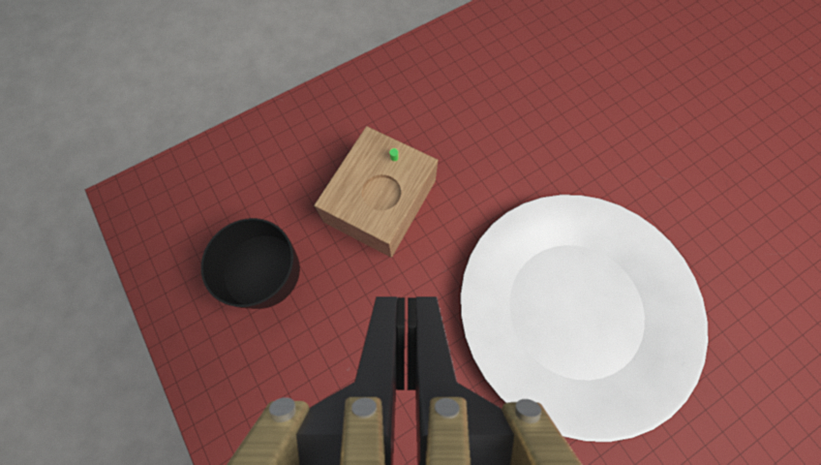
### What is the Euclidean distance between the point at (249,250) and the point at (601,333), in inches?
12.8

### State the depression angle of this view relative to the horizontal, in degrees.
71

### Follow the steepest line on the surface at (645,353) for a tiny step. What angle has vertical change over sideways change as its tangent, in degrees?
21

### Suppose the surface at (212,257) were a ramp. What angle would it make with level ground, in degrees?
85

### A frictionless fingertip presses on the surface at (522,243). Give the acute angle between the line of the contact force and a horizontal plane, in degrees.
70

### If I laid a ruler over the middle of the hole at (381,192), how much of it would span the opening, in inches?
1.3

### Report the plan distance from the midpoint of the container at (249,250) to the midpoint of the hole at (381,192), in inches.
5.0

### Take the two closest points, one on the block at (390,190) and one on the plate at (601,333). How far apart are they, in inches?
2.5

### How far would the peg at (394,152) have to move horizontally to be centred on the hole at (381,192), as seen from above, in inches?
1.4

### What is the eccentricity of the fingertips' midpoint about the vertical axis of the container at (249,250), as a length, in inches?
6.1

